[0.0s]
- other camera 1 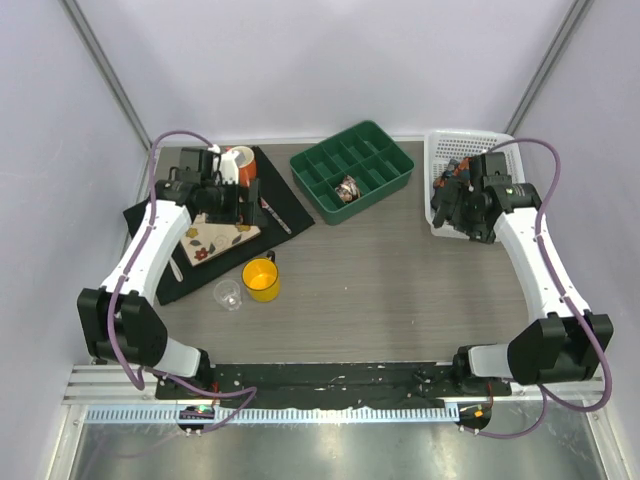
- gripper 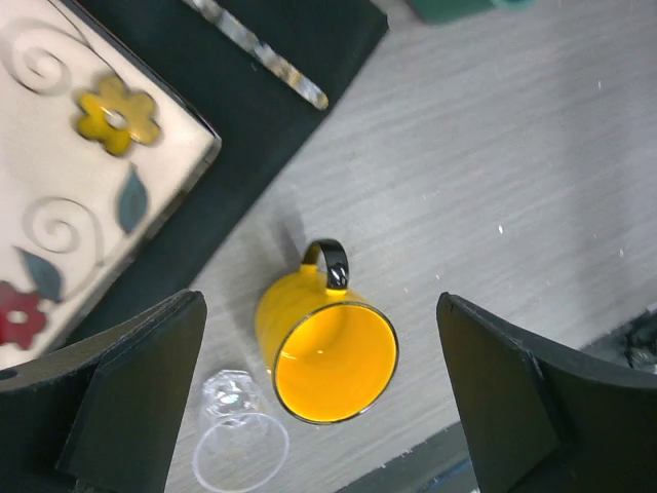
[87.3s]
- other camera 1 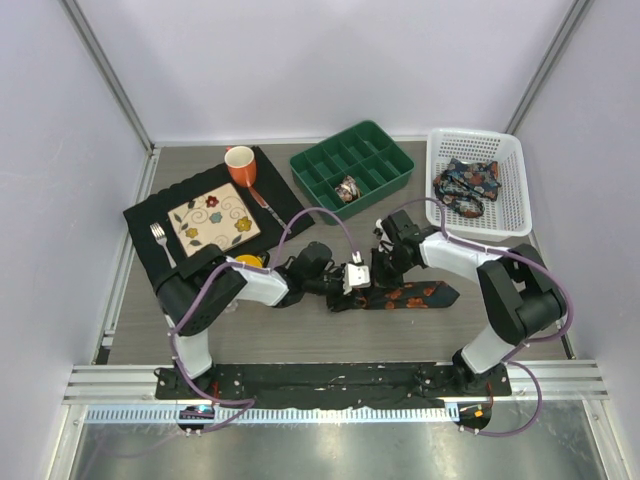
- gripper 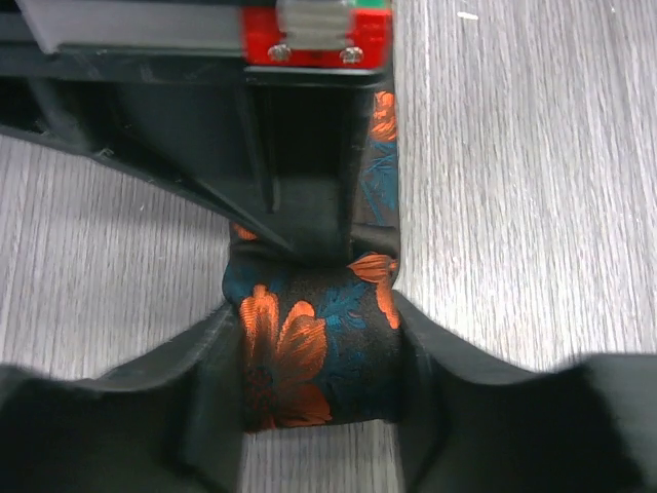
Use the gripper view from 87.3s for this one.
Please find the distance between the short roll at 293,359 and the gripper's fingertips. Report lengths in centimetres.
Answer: 4.1
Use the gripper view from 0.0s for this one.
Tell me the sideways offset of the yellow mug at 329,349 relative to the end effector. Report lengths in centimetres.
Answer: right by 0.4
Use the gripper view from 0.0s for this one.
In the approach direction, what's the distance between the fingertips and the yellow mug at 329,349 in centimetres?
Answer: 7.2
